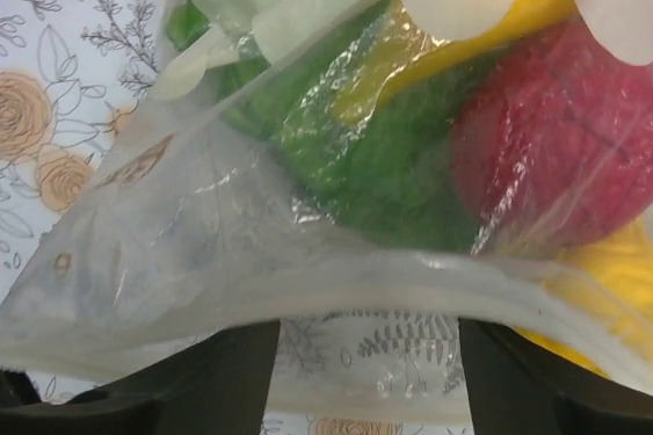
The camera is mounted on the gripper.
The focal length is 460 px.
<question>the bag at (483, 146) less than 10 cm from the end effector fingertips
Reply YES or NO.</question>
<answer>YES</answer>
